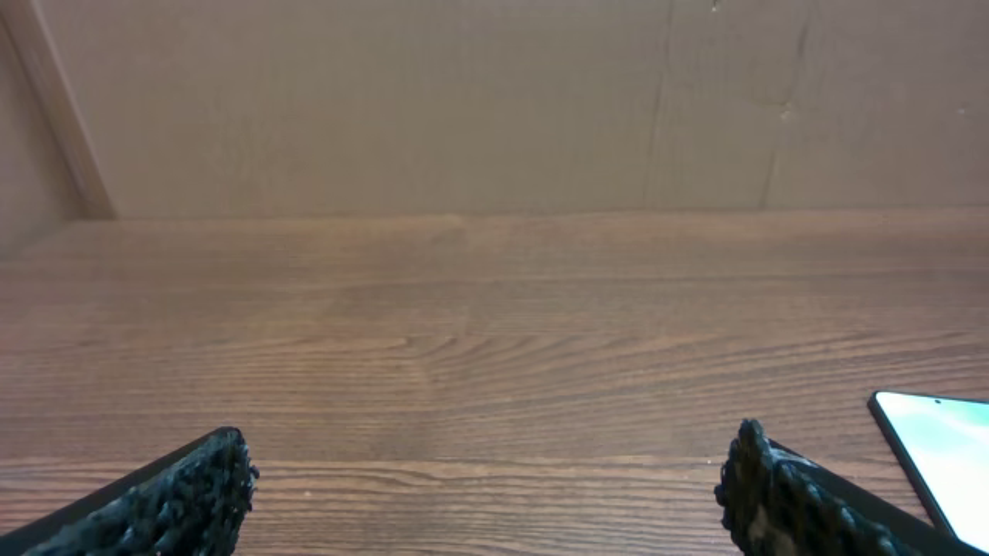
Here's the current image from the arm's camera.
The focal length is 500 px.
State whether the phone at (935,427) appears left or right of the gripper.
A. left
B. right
B. right
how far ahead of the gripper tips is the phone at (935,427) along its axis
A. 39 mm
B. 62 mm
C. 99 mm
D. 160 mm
D. 160 mm
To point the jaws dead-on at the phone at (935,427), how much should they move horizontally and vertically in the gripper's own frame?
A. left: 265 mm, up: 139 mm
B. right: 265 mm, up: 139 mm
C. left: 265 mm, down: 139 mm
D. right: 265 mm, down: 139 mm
D. right: 265 mm, down: 139 mm
